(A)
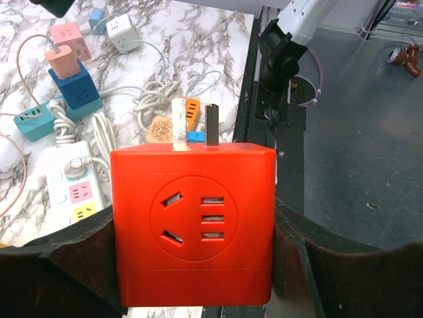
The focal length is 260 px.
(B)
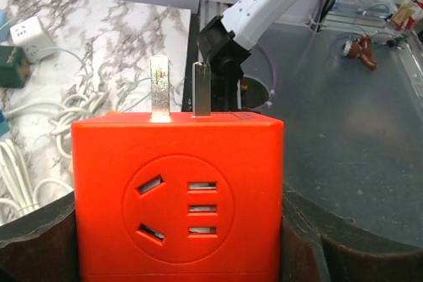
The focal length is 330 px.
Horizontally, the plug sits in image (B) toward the left.
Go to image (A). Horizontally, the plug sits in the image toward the left.
